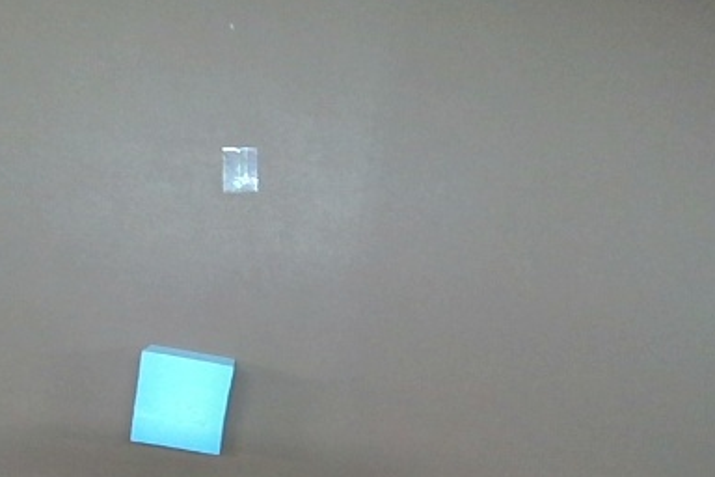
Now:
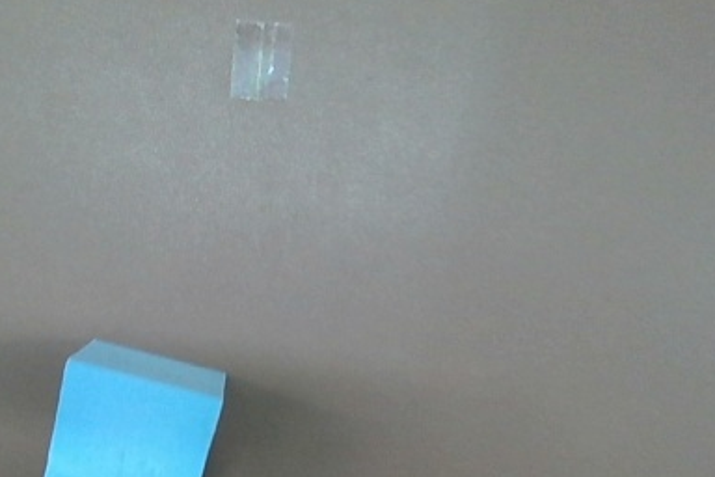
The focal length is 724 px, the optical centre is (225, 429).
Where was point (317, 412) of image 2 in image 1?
[294, 379]
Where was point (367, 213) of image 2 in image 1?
[312, 253]
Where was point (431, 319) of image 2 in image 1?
[359, 314]
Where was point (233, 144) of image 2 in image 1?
[227, 219]
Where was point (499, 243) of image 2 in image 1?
[396, 263]
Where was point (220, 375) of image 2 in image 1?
[230, 359]
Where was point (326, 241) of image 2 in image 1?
[289, 272]
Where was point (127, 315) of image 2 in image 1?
[170, 328]
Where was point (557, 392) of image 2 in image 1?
[445, 353]
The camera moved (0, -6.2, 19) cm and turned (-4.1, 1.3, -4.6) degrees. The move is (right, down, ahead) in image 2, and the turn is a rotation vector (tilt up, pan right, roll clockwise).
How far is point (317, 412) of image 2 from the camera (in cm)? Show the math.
Match in image 1: (294, 379)
Lens distortion: small
Without the rotation = (294, 379) rotated by (4.1, -1.3, 4.6) degrees = (284, 332)
Shift in y = 332 - 412 = -80 px
Pixels from centre = 332 - 429 = -97 px
Depth = (focal length × move down - pixels from centre × move ahead) / shift = (724 × (-6.2) - (-97) × 19) / (-80) = (-4488.8 - (-1843)) / (-80) = -2645.8 / (-80) = 33.1 cm
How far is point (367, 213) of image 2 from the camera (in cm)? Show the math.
Match in image 1: (312, 253)
Lens distortion: small
Without the rotation = (312, 253) rotated by (4.1, -1.3, 4.6) degrees = (313, 205)
Shift in x = 313 - 367 = -54 px
Pixels from centre = 313 - 225 = 88 px
Depth = (focal length × move right - pixels from centre × move ahead) / shift = (724 × 0 - 88 × 19) / (-54) = (0 - 1672) / (-54) = -1672 / (-54) = 31.0 cm
